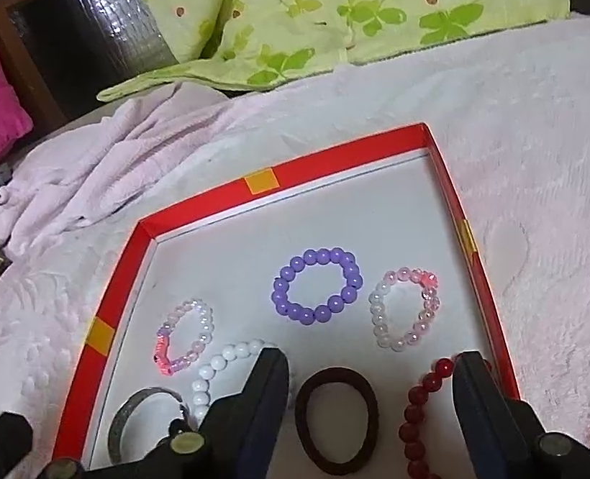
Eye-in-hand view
depth reading for the surface at 426,10:
58.7 cm.
camera-to-surface at 298,433 distance:
20.0 cm.
depth of the surface at 57,231:
59.8 cm.
